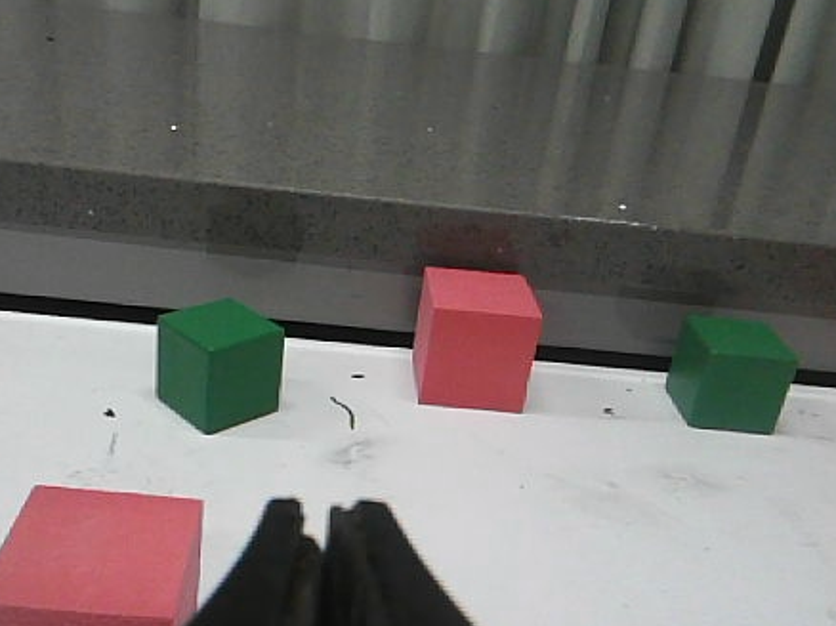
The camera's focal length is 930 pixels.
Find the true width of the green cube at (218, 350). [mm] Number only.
64

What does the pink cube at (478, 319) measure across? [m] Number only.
0.066

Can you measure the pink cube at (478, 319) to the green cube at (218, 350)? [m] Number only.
0.142

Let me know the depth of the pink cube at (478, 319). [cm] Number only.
50.1

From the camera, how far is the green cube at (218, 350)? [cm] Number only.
45.6

